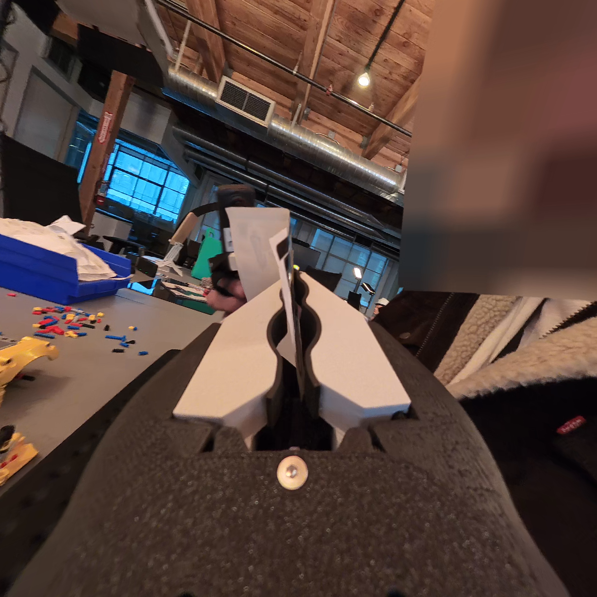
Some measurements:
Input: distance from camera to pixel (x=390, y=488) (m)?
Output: 0.048 meters
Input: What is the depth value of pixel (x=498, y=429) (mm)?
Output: 169 millimeters
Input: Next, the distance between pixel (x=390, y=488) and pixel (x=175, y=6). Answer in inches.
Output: 146.8 inches
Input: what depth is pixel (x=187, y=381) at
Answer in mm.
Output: 72 millimeters
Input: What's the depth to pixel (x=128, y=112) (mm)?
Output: 4617 millimeters
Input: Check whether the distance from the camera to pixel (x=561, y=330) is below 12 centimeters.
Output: no
